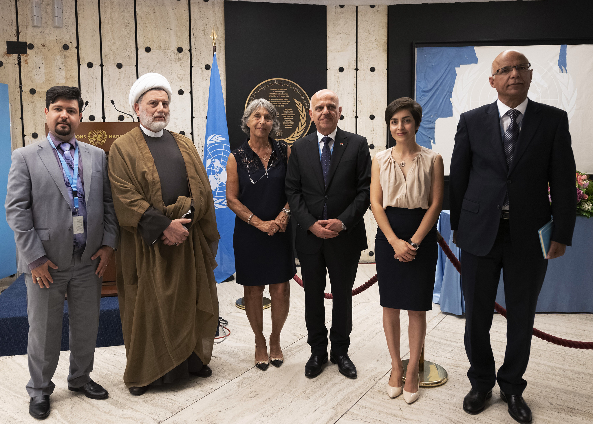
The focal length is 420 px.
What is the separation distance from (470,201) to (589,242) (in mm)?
2305

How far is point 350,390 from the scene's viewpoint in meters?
2.75

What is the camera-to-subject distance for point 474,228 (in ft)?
7.89

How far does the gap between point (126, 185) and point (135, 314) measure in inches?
31.9

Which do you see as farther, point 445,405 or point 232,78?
point 232,78

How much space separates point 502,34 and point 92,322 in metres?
6.17

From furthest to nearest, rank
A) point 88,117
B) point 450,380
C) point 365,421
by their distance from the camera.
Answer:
1. point 88,117
2. point 450,380
3. point 365,421

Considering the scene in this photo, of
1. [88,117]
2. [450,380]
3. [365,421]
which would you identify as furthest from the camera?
[88,117]

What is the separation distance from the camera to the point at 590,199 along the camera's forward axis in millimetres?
4000

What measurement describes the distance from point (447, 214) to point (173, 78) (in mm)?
3977

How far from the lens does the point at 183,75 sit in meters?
5.75

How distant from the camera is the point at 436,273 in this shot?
4.39 m

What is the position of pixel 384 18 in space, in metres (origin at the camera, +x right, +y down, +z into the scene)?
(1.26, -2.75, 6.01)

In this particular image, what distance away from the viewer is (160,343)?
2730 mm

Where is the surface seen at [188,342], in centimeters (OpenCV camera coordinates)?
(-71, 86, 279)

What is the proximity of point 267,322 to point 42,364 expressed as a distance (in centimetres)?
184

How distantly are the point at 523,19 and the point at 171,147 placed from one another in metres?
5.47

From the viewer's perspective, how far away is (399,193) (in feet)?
8.20

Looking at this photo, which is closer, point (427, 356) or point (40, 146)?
point (40, 146)

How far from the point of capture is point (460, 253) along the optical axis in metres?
4.10

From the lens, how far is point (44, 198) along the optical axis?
8.14ft

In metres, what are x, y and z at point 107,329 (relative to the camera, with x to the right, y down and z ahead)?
(-1.56, 0.97, 3.49)

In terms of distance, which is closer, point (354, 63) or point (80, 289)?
point (80, 289)
